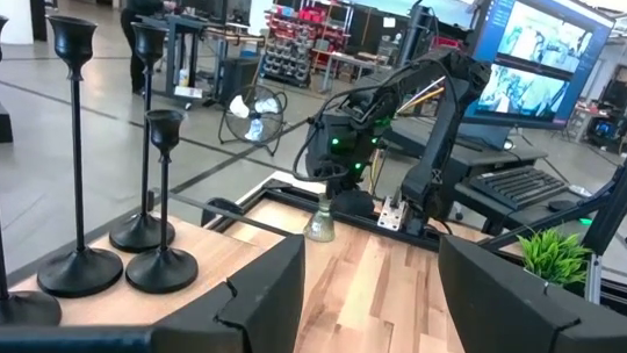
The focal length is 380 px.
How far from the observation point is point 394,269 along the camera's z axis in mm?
666

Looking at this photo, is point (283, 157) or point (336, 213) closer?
point (336, 213)

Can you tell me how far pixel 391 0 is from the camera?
4.170 m

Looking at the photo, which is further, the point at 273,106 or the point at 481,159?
the point at 273,106

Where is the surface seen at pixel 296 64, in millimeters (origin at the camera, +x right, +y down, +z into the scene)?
(-187, -1291, 4390)

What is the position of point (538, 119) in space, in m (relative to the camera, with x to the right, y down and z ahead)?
(0.671, -0.172, 1.076)

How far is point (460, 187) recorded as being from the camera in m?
1.012

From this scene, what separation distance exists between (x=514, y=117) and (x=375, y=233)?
58.8 cm

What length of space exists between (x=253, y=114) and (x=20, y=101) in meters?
1.639

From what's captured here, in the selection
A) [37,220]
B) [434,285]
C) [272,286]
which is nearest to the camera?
[272,286]

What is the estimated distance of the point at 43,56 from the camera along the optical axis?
345.4 cm

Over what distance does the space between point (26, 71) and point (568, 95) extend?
3.666 metres

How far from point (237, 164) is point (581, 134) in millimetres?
3844

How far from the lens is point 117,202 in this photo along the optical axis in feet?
6.477

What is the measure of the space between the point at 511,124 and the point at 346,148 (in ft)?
2.128

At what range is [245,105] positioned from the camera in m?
3.475

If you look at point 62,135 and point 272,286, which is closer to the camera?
point 272,286

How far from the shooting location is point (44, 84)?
2983mm

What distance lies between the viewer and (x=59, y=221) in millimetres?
1764

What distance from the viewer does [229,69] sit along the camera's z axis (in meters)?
3.479

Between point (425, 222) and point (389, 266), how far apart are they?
164 millimetres

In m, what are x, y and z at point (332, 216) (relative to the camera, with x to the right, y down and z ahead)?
(0.040, 0.082, 0.771)

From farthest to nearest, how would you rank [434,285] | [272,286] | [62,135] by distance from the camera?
[62,135], [434,285], [272,286]
